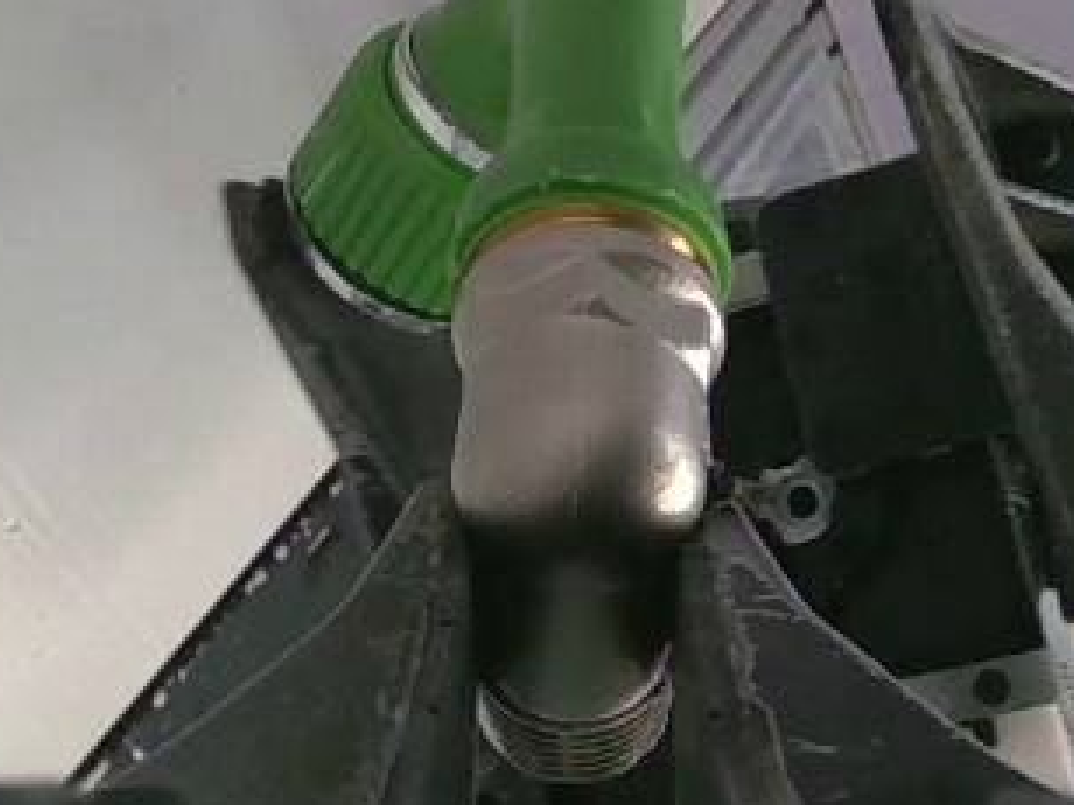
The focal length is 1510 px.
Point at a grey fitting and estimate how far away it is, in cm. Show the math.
Location: (585, 323)
Opposite edges: (587, 218), (587, 778)
Size in pixels = 778 - 218 = 560 px
Real size ~ 5.1 cm
Distance = focal length * real size / size in pixels = 1510 * 5.1 / 560 = 13.8 cm
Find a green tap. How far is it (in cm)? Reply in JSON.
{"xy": [523, 145], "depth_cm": 14.7}
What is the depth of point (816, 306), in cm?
25.8
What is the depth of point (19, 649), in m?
0.435
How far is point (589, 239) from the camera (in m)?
0.140
